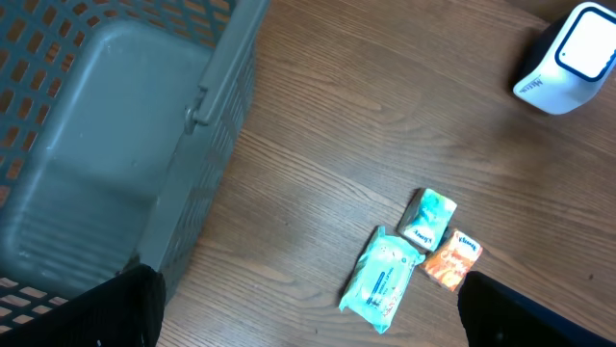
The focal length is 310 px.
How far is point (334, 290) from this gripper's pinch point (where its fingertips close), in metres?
0.369

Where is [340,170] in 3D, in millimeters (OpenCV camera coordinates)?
(44, -6, 455)

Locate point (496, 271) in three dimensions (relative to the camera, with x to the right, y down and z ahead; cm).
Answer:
(27.6, 14.3, 45.9)

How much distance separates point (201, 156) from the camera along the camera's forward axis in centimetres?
18.8

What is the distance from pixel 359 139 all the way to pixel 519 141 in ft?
0.827

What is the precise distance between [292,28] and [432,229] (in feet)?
1.169

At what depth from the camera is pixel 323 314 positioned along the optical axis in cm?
43.5

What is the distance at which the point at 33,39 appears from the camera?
34.8cm

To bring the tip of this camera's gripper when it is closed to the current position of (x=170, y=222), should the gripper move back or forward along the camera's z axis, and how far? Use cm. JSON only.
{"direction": "forward", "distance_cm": 9.0}

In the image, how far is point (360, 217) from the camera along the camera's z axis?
45.1 cm

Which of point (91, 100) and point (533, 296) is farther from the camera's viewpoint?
point (533, 296)

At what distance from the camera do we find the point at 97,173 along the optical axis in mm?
409

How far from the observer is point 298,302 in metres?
0.434

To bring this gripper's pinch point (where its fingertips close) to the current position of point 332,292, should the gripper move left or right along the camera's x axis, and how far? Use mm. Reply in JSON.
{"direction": "right", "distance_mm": 33}

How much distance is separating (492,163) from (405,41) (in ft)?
0.750

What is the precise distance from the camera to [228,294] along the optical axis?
0.428m

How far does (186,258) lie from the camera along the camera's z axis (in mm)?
394

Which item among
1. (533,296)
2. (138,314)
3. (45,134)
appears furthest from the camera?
(533,296)

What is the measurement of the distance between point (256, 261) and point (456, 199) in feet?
1.005

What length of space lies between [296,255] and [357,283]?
0.298 feet

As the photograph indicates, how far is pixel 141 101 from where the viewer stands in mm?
422

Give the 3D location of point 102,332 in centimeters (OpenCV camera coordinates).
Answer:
(-4.9, 3.7, 7.3)

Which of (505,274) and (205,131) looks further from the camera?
(505,274)

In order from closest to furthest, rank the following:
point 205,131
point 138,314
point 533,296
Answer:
1. point 138,314
2. point 205,131
3. point 533,296

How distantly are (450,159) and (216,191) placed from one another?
34.5cm

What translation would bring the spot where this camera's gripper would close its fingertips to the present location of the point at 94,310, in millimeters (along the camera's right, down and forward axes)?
(-47, -3, -26)

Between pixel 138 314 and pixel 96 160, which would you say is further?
pixel 96 160
